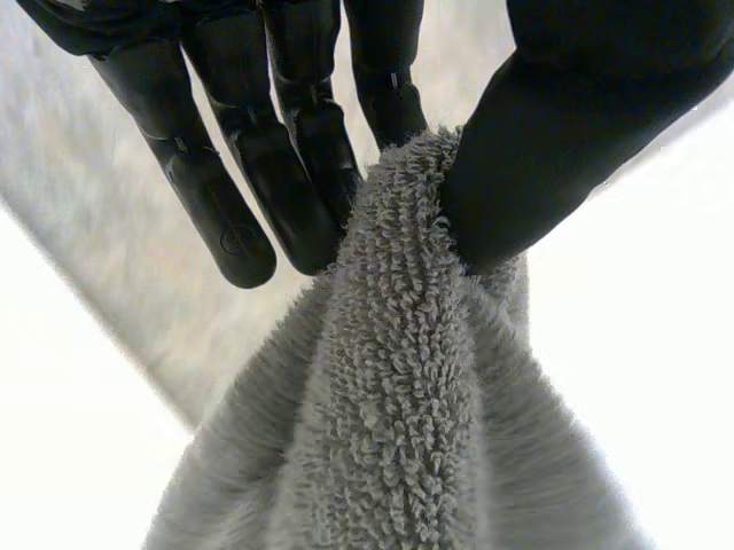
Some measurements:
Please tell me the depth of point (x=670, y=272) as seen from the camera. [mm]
~389 mm
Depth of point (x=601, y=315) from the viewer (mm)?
~402 mm
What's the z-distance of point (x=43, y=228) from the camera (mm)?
~477 mm
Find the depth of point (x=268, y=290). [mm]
~526 mm
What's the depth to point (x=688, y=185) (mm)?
~440 mm
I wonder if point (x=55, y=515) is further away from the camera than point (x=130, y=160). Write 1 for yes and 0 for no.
0
